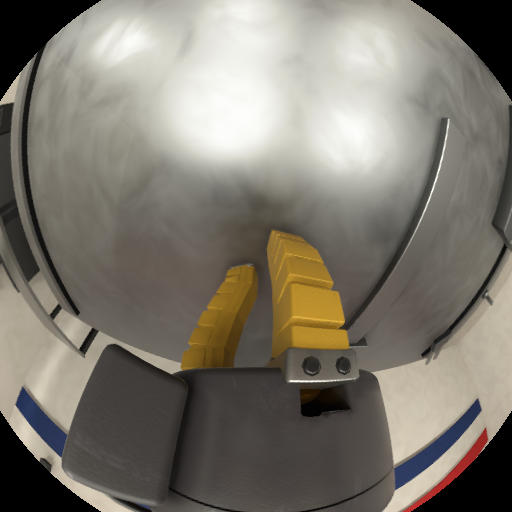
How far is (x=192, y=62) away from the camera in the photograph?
64mm

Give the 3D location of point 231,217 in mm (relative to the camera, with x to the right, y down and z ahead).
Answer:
(-18, -28, 126)

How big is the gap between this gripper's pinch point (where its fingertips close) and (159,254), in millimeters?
101

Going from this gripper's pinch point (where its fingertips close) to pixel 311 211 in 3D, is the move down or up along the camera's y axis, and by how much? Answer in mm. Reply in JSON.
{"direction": "up", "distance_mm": 41}

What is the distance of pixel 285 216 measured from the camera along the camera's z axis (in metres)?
0.12

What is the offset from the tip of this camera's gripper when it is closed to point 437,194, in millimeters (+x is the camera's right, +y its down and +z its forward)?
(139, -60, -52)

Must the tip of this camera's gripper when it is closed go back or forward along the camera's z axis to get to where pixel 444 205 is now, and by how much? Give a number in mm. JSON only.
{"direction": "back", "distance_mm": 49}

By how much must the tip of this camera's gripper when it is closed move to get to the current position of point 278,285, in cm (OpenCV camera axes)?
(-0.4, 0.2, -7.4)

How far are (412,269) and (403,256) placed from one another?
0.087ft

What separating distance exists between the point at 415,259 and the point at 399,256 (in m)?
0.02

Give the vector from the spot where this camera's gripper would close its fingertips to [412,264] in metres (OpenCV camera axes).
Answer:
(0.138, -0.001, -0.014)

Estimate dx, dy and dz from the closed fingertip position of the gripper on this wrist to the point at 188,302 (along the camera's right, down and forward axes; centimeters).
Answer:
(-8.4, 4.1, 3.9)

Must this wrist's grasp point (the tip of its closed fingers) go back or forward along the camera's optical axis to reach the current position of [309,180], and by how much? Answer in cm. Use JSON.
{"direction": "back", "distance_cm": 3.2}

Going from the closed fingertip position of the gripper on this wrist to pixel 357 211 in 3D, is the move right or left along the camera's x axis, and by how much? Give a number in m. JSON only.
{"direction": "right", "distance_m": 0.063}

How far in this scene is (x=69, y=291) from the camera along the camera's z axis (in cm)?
21.1

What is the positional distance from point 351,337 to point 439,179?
199 mm

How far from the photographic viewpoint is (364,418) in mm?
24

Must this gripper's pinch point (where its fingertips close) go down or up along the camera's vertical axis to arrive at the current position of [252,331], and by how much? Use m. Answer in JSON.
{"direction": "down", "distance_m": 0.080}

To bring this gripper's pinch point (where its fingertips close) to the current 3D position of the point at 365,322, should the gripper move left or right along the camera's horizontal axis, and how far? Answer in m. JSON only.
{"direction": "right", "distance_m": 0.115}

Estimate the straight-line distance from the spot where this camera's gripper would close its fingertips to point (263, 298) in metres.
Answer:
0.04
